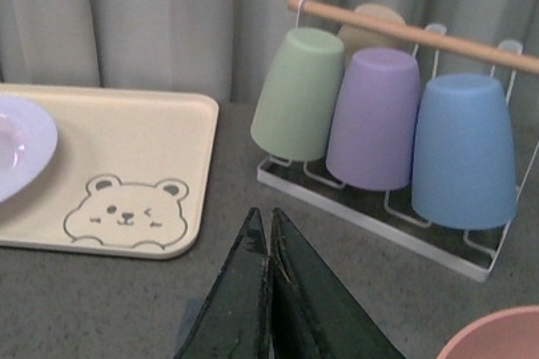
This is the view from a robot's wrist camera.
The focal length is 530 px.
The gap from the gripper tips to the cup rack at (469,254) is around 423 millimetres.
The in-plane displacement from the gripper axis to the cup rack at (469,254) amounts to 213 millimetres right and 268 millimetres down.
